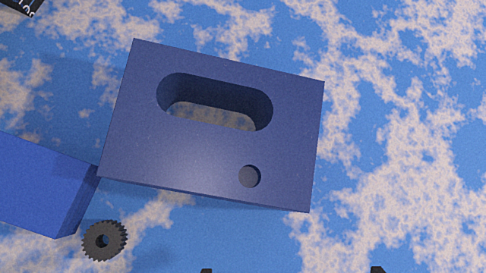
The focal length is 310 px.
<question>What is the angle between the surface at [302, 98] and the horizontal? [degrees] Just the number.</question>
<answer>0</answer>
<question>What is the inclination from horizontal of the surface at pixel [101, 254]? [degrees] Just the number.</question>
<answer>0</answer>
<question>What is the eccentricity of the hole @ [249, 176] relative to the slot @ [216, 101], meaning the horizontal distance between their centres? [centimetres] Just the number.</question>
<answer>4.6</answer>
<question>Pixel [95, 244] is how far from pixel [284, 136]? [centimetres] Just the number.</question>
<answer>13.0</answer>
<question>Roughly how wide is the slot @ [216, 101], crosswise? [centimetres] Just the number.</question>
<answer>2.6</answer>
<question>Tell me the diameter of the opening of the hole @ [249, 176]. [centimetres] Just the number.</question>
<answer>1.3</answer>
